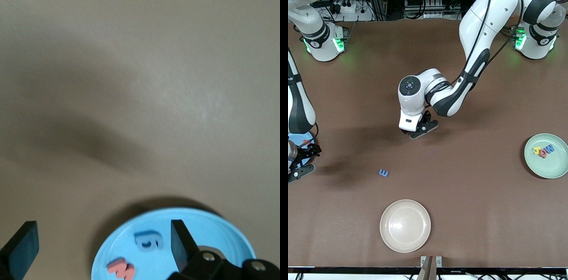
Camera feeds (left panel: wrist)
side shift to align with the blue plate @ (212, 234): Right 12.2 cm
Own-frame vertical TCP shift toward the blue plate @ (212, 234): Down
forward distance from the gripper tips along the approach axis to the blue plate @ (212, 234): 9.7 cm
